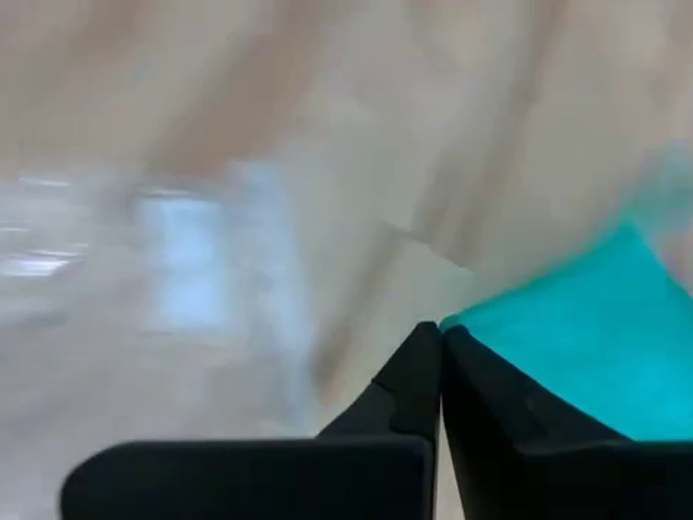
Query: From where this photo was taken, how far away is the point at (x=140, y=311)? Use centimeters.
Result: around 15.9cm
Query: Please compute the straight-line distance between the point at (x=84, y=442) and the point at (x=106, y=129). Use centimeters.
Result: around 10.2cm
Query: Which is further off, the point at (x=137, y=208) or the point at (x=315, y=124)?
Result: the point at (x=315, y=124)
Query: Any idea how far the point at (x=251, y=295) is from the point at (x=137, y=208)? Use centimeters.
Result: around 4.8cm
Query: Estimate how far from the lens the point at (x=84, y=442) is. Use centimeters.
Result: around 14.8cm
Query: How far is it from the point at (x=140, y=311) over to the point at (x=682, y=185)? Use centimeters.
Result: around 28.9cm
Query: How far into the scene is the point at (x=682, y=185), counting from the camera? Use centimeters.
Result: around 25.7cm
